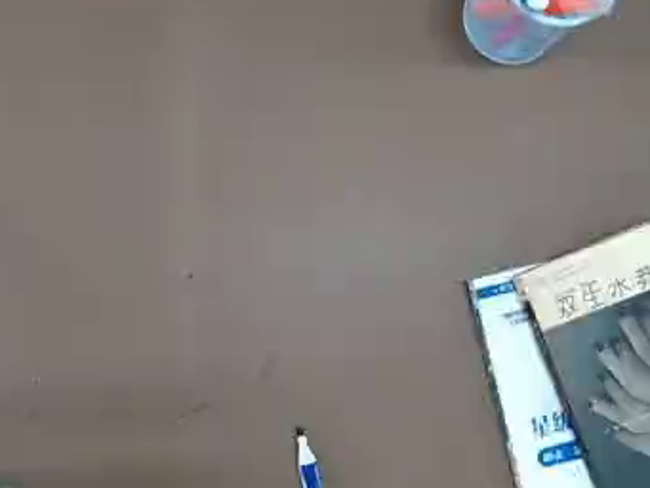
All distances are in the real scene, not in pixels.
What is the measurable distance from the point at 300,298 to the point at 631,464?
298 mm

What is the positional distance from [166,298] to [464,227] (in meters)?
0.26

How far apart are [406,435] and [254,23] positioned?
1.209ft

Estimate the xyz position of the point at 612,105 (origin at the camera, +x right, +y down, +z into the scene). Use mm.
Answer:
(241, -116, 657)

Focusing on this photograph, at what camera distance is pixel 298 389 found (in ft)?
1.99

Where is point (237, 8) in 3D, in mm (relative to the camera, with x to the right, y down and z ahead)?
(-75, -198, 634)

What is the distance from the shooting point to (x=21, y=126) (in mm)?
605

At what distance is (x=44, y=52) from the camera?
0.61 m

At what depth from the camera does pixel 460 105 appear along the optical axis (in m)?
0.64

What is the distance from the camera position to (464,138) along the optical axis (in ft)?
2.11

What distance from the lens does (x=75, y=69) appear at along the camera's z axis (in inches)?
24.19

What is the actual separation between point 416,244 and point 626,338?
182 mm

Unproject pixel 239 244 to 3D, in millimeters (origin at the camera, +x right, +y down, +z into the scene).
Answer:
(-72, 1, 614)

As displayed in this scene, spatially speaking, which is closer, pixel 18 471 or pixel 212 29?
pixel 18 471

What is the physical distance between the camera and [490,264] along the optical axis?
2.077 ft

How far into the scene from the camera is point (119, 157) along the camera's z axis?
0.61m

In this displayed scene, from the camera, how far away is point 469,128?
643 mm

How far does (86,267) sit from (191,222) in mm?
95

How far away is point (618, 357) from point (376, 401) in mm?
196

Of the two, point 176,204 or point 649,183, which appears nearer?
point 176,204
